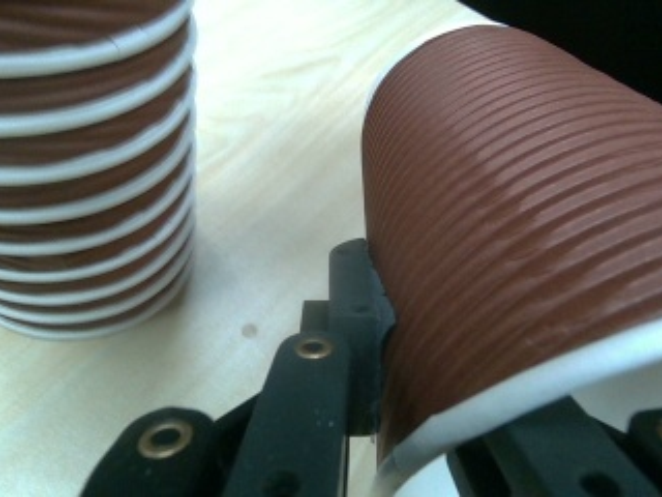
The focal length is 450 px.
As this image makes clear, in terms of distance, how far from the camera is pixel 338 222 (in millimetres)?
235

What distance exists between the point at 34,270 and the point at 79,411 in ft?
0.184

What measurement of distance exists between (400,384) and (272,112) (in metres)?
0.226

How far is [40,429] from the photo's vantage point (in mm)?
151

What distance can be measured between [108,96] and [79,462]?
0.395 feet

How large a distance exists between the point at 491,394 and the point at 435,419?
1.0 cm

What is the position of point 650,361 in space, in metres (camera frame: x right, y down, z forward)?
(0.038, 0.013, 0.052)

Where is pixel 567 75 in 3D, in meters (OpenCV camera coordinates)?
(0.048, -0.035, 0.090)

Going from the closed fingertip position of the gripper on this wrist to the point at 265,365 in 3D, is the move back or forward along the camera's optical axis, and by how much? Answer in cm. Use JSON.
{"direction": "forward", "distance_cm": 6.9}

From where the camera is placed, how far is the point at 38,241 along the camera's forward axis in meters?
0.122

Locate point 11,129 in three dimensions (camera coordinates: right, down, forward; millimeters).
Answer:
(-65, -24, 91)

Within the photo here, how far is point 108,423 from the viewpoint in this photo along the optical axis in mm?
157

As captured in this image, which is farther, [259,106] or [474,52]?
[259,106]

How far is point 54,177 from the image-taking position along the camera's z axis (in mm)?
105

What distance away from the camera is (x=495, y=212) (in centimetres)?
7.3

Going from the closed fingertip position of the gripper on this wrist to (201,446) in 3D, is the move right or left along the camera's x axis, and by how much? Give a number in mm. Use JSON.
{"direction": "left", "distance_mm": 27}

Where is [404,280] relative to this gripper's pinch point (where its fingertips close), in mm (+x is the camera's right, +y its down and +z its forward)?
(3, -2, -28)

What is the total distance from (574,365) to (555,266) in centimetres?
1.4

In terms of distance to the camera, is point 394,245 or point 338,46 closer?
point 394,245

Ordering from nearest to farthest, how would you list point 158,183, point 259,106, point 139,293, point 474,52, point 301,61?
point 474,52
point 158,183
point 139,293
point 259,106
point 301,61

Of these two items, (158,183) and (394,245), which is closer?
(394,245)

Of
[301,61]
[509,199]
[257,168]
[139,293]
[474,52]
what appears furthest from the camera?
[301,61]

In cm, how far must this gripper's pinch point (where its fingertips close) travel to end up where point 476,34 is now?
7.1

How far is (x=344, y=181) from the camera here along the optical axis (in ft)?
0.831

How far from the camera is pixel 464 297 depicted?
0.071 metres

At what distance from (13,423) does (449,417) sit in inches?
6.04

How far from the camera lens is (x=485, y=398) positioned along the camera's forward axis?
0.062 m
